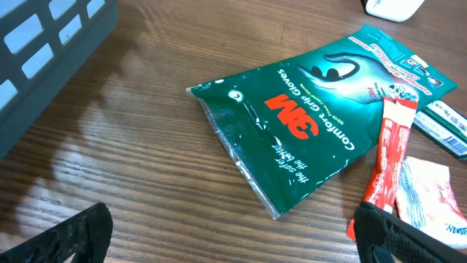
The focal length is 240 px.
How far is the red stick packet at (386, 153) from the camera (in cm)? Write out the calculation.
Physical span ≈ 2.7 cm
Edge pixels: (377, 151), (404, 157)
Span in pixels = √((404 - 377)² + (157 - 151)²) = 28 px
Distance from the camera = focal length · physical span / span in pixels = 240 · 2.7 / 28 = 23.1 cm
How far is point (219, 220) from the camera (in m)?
0.19
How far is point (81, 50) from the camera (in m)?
0.22
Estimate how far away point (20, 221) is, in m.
0.16
